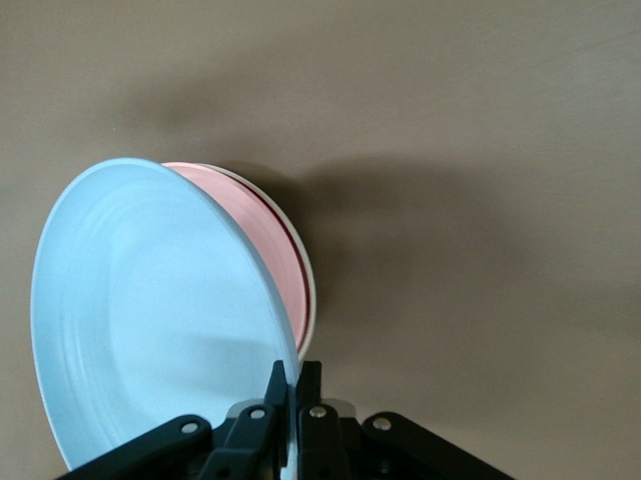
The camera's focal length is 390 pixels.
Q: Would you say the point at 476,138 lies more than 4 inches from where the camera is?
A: yes
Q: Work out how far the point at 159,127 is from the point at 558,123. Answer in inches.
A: 11.5
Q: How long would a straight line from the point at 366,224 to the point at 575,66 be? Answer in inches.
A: 5.9
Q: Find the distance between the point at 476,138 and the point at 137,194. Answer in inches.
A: 7.7
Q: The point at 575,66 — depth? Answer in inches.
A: 8.2
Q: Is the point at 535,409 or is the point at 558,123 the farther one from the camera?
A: point at 535,409
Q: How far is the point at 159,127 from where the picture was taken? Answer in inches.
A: 12.7
